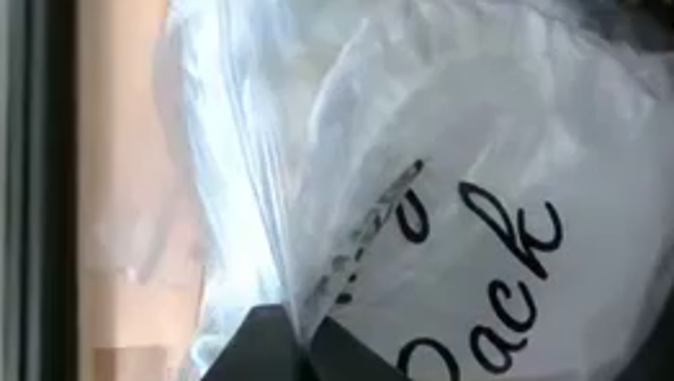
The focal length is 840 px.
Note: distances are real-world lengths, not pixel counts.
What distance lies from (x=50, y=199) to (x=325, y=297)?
0.786 ft

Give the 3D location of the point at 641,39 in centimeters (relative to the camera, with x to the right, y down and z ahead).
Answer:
(6.6, -3.3, 19.7)

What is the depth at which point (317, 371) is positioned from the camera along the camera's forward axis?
0.287 ft

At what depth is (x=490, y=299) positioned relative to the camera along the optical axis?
13.5 centimetres

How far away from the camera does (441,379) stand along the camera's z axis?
129mm

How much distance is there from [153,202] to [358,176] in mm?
202

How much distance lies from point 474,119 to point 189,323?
0.182 m

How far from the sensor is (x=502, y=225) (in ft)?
0.454

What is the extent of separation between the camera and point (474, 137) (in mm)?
139

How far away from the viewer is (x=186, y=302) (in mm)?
297

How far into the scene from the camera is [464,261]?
133 millimetres

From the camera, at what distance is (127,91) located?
33.0 cm

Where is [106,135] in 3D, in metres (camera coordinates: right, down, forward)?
(-0.095, -0.023, 0.333)

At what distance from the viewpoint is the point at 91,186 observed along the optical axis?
33.3cm

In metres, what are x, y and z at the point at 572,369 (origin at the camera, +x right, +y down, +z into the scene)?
(0.038, 0.030, 0.145)

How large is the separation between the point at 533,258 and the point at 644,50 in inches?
3.07
